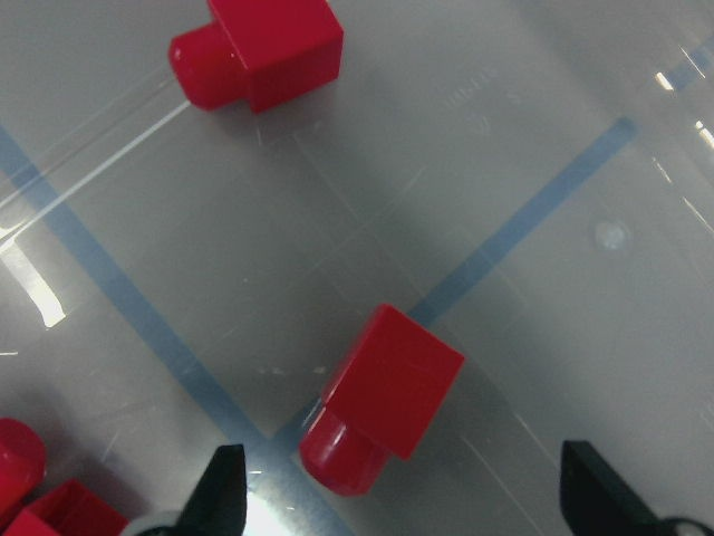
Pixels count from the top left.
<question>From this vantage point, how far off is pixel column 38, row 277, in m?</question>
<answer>~0.184m.</answer>
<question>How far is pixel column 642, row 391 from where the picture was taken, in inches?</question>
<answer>~8.1in.</answer>
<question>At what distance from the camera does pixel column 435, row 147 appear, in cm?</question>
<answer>~21.1cm.</answer>
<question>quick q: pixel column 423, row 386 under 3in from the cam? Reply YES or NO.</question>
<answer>NO.</answer>
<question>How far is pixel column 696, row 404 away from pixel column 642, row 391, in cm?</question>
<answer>~2.4cm.</answer>
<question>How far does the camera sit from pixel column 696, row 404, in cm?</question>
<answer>~20.7cm.</answer>
